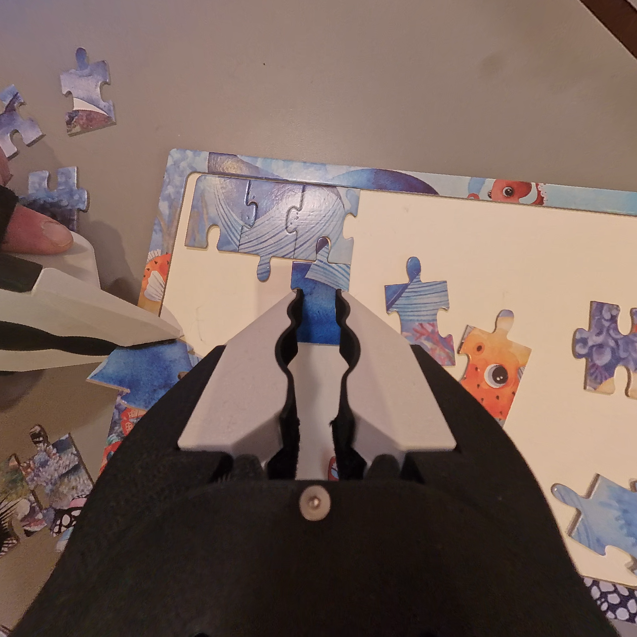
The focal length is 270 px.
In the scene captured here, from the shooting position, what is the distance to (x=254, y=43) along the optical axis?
0.576 feet

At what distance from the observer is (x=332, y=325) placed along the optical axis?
0.506 feet

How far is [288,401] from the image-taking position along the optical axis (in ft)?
0.240

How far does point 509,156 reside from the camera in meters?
0.155

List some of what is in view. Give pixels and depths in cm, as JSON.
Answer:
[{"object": "puzzle tray", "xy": [179, 165], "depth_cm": 17.1}, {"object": "orange fish", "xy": [493, 372], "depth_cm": 14.5}]

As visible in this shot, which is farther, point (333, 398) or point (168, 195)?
point (168, 195)

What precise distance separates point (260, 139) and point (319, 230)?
0.072 metres

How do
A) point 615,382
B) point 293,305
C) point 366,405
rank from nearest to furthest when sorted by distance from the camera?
point 366,405 < point 293,305 < point 615,382

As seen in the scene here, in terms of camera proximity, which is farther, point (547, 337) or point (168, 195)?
point (168, 195)

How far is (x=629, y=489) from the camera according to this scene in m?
0.134

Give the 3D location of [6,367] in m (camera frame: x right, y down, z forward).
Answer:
(-0.143, 0.023, 0.123)

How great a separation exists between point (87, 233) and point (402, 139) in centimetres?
20.8

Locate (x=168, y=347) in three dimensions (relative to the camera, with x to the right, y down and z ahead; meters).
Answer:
(-0.087, 0.017, 0.156)

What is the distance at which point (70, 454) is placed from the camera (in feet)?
0.519

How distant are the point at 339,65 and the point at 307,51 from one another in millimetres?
24

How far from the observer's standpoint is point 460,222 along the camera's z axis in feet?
0.506

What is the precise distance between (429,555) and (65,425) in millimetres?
208

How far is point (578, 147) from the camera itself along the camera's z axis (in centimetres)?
15.3
